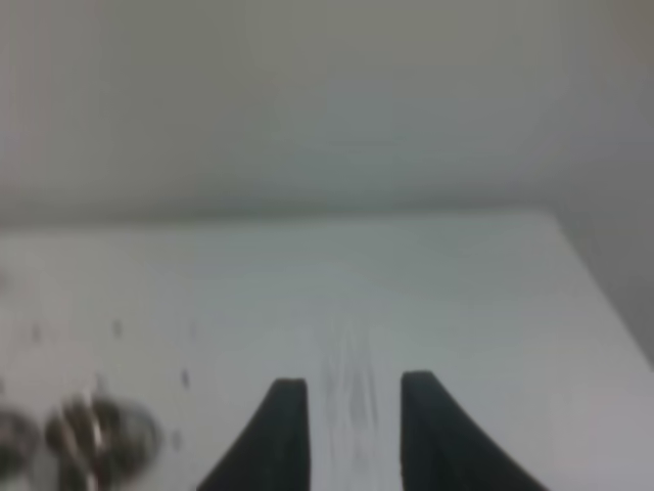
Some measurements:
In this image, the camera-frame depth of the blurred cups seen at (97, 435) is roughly 4.0in.
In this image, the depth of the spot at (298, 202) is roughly 31.2in.
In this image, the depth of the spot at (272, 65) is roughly 26.9in.
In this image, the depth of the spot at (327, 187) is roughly 30.7in.
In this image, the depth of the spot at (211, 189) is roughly 30.8in.
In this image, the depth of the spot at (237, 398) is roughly 21.2in.
